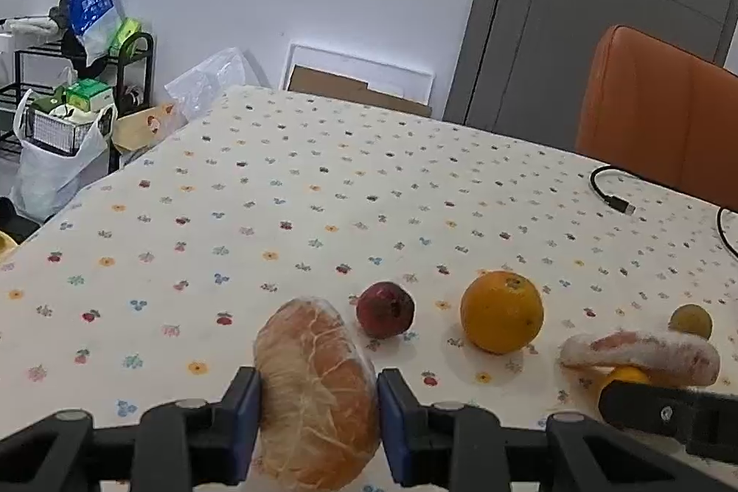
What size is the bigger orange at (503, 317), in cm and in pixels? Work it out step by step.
True size ≈ 3.6 cm
Opposite edges: (488, 273), (514, 350)
Size in pixels = √((514 - 488)² + (350 - 273)²) = 81 px
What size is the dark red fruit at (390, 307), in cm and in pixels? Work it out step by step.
True size ≈ 2.4 cm
Opposite edges: (357, 318), (412, 300)
Size in pixels = √((412 - 357)² + (318 - 300)²) = 58 px
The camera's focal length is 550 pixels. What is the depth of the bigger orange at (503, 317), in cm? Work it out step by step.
Depth = focal length × true size / size in pixels = 550 × 3.6 / 81 = 24.4 cm
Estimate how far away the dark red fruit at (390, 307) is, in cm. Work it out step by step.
Depth = focal length × true size / size in pixels = 550 × 2.4 / 58 = 22.8 cm
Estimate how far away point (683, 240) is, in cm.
40.5
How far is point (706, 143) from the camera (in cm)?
65.8
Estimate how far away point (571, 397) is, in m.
0.22
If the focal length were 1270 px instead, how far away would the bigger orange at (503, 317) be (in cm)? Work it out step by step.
Depth = focal length × true size / size in pixels = 1270 × 3.6 / 81 = 56.4 cm
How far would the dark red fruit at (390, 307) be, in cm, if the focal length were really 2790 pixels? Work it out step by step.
Depth = focal length × true size / size in pixels = 2790 × 2.4 / 58 = 115.4 cm
